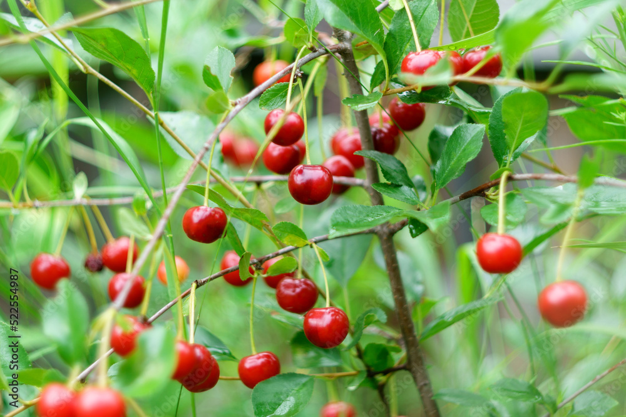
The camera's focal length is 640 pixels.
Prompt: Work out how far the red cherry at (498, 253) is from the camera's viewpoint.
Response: About 26.0 cm

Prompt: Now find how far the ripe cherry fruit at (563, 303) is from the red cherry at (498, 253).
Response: About 3.1 cm

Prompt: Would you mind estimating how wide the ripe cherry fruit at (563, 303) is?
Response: About 2.0 cm

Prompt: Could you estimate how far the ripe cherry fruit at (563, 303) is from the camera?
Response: About 25.5 cm

